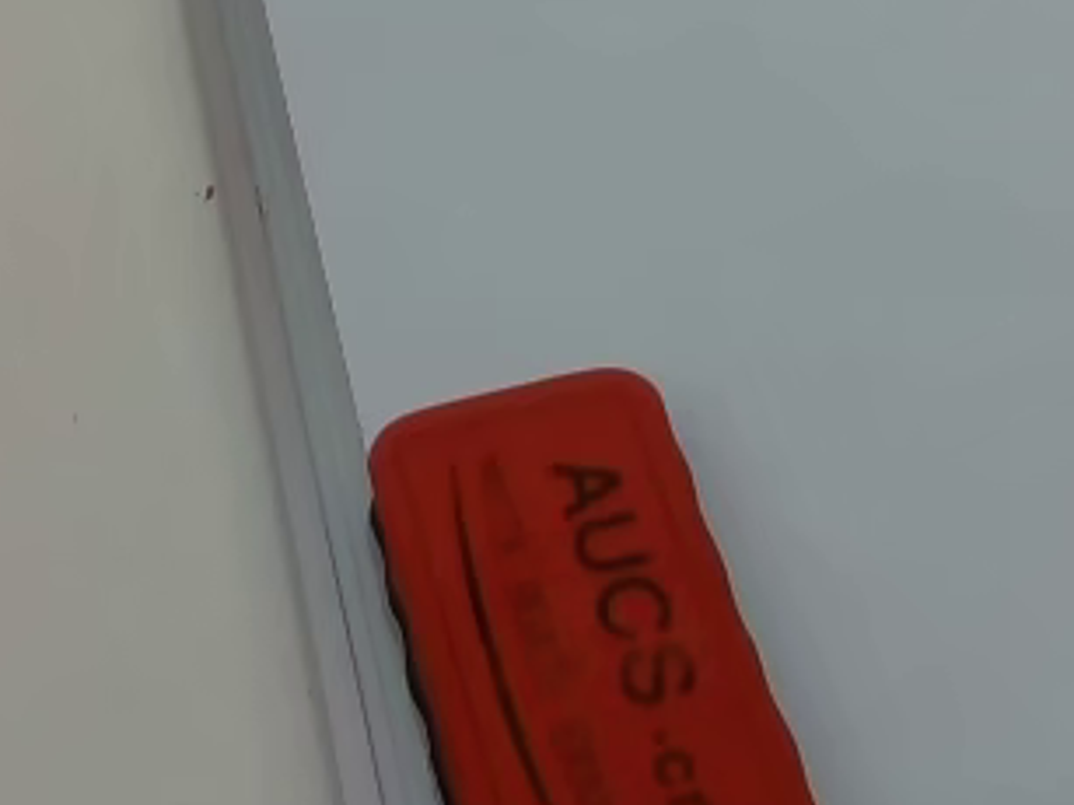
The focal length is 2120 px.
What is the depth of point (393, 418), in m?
0.404
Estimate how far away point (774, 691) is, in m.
0.370
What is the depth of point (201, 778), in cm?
35.5
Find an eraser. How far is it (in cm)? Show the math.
Position in the image: (599, 680)
Endpoints: (430, 729), (754, 642)
Size in pixels = √((754 − 430)² + (729 − 642)²) = 335 px
True size ≈ 5.7 cm
Distance = focal length × true size ÷ size in pixels = 2120 × 5.7 ÷ 335 = 36.1 cm
